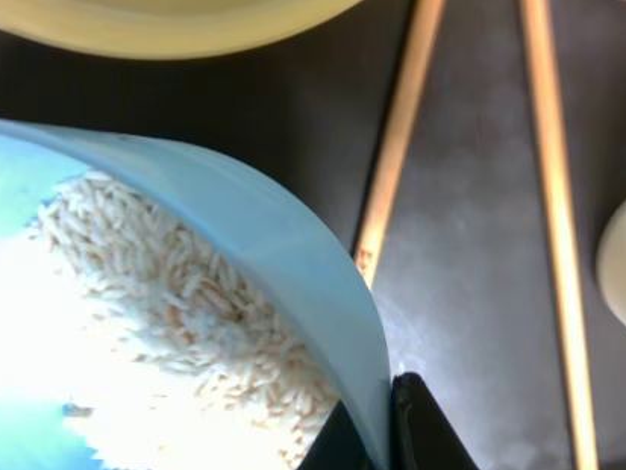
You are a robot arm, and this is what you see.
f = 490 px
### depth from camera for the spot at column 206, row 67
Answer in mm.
I'd say 145 mm.

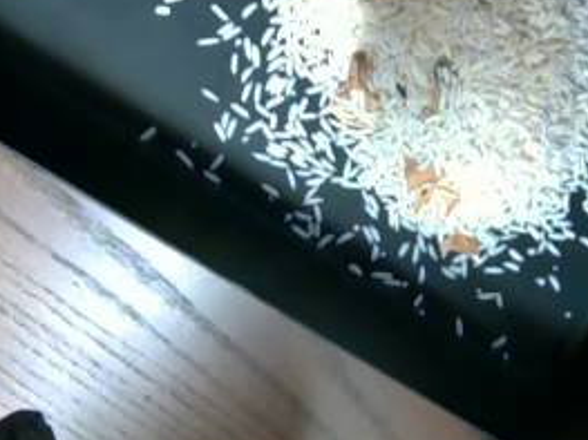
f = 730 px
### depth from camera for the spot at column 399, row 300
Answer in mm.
I'd say 243 mm.

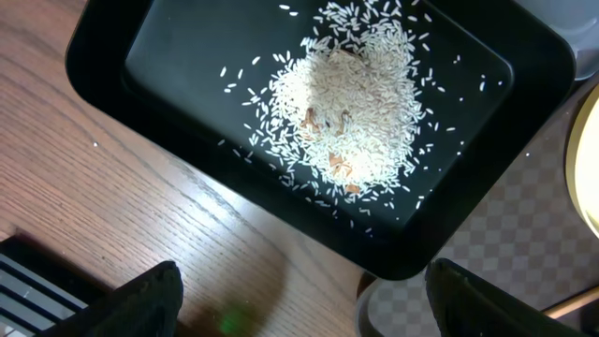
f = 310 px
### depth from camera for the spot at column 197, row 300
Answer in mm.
I'd say 268 mm.

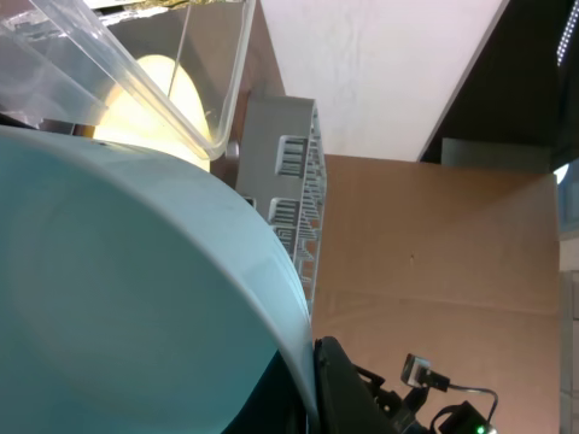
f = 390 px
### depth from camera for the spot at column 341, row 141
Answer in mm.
I'd say 1109 mm.

